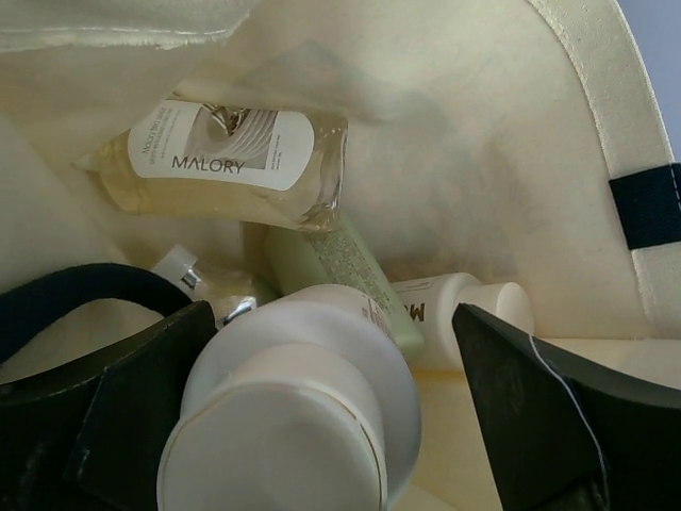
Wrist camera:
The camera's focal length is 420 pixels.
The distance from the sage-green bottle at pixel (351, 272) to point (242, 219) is 3.1 in.
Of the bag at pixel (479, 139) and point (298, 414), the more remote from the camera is the bag at pixel (479, 139).
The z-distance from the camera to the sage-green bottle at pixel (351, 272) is 10.6 in.
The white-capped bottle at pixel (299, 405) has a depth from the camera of 3.0 in.
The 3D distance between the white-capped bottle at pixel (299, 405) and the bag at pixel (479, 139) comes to 9.1 in.
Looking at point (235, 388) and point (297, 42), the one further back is point (297, 42).
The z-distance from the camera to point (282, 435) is 3.0 in.
